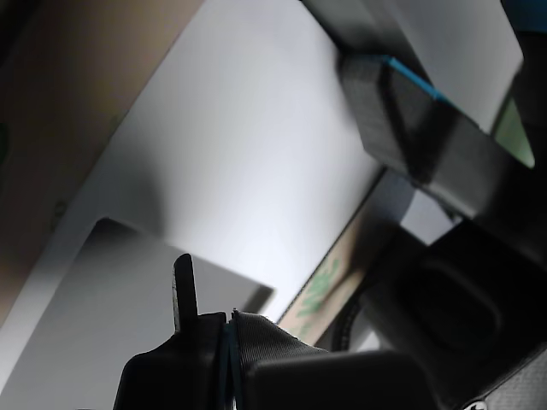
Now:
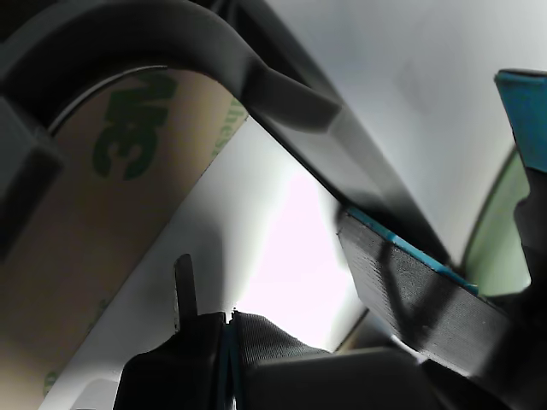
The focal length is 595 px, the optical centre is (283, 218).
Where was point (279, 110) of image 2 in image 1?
out of view
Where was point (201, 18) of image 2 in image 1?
out of view
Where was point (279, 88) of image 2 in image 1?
out of view
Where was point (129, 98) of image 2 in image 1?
out of view
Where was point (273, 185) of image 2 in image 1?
[274, 19]
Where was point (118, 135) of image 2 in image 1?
out of view
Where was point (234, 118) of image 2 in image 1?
out of view
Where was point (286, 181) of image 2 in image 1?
[287, 17]
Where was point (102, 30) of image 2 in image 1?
out of view
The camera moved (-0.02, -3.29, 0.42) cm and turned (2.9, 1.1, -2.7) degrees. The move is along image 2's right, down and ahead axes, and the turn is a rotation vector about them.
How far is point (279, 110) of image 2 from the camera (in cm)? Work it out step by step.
Same point in image 1: out of view, so can't triangulate
Estimated depth ≈ 11.3 cm
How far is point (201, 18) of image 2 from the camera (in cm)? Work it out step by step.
Same point in image 1: out of view, so can't triangulate
Estimated depth ≈ 10.0 cm
